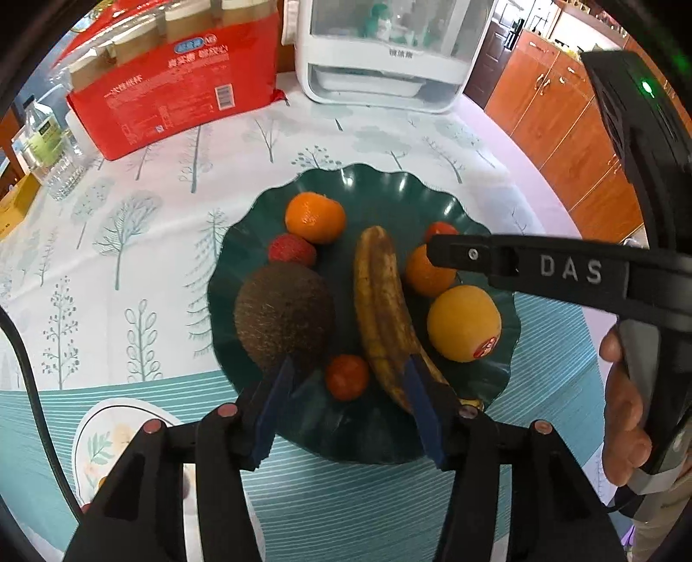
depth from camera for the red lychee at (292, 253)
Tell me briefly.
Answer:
Roughly 18.0 cm from the viewpoint.
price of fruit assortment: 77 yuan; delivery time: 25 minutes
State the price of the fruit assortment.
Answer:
77 yuan
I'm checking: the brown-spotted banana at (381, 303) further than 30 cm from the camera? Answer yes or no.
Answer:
No
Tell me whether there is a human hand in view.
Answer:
Yes, a hand is visible at the right side.
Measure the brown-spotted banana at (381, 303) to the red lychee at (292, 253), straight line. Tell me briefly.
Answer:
6.9 cm or so.
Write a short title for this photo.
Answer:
Gripper Over a Fruit Plate
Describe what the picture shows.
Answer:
A black two-fingered gripper is held over a dark green scalloped plate of assorted fruit on a table with a tree-patterned cloth.
